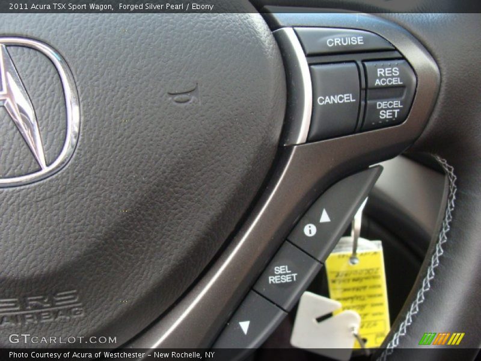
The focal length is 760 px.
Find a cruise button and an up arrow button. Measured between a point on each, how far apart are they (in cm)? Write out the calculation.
Cruise button: pixel (340, 41), depth ~ 30.8 cm
Up arrow button: pixel (333, 213), depth ~ 31.6 cm
Offset in the image plane ~ 7.0 cm
Depth offset = 31.6 - 30.8 = 0.8 cm
Straight-line distance = sqrt(offset in the image plane**2 + depth offset**2) = sqrt(7.0**2 + 0.8**2) = 7.0 cm
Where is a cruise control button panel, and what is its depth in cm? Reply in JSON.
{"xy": [344, 82], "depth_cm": 30.4}
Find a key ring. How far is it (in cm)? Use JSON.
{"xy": [356, 233], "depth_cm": 36.2}
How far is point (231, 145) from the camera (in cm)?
29.6
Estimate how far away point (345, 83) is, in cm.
30.4
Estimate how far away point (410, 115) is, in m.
0.316
